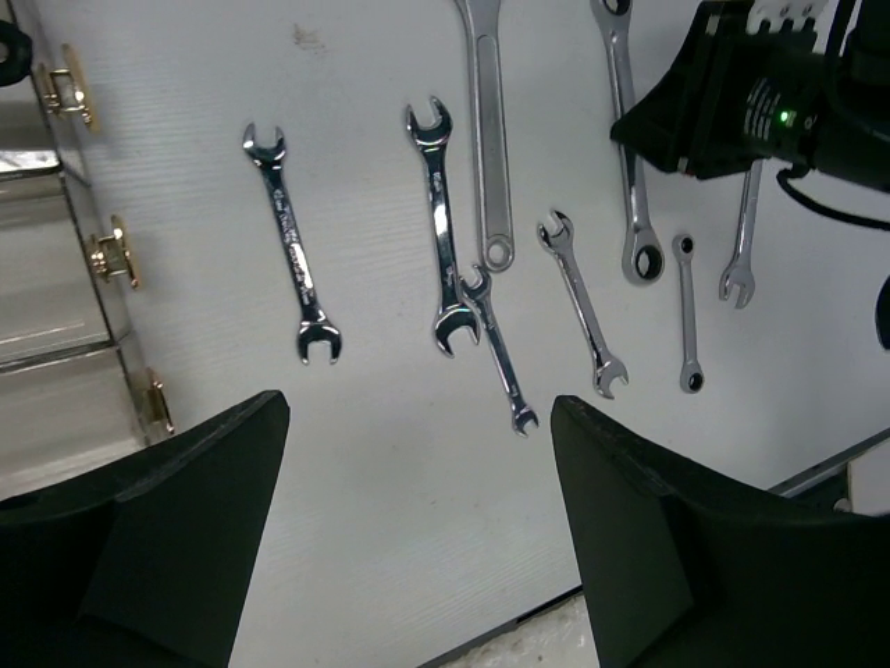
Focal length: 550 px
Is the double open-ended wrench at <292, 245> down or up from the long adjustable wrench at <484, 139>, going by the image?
down
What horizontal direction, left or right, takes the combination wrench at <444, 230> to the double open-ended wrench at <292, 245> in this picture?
left
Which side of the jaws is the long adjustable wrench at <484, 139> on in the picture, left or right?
right
